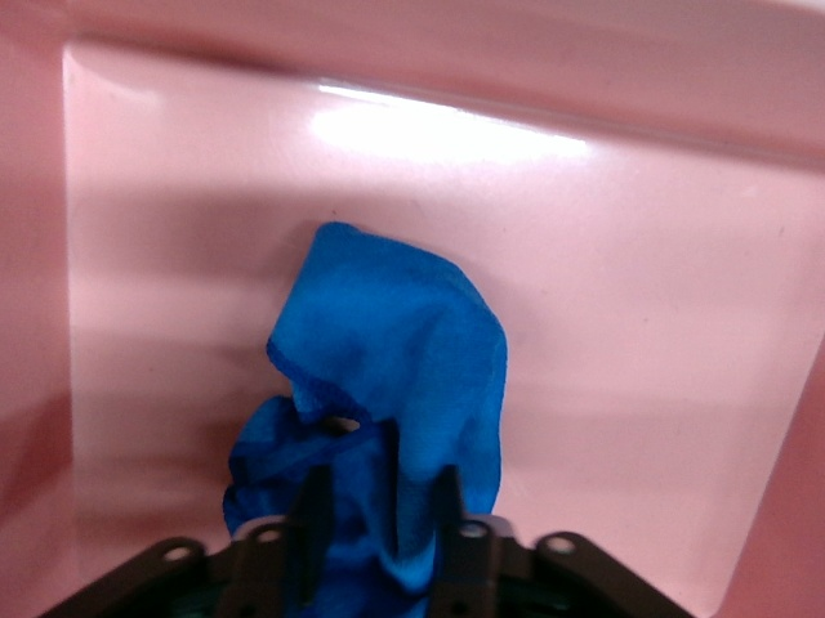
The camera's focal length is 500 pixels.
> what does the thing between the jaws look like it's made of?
Soft fabric, like microfiber cloth
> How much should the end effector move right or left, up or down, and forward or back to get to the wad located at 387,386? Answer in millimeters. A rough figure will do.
right 1 mm, up 34 mm, forward 6 mm
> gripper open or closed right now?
The gripper is open, with a gap between its two fingers.
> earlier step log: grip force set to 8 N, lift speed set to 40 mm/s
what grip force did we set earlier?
Grip force was set to 8 N.
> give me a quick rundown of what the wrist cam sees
A crumpled blue cloth is lying in a smooth pink bin. Two black gripper fingers reach in from the bottom edge, over the lower part of the cloth. The rest of the bin floor looks empty, with a bright light reflection near the top.
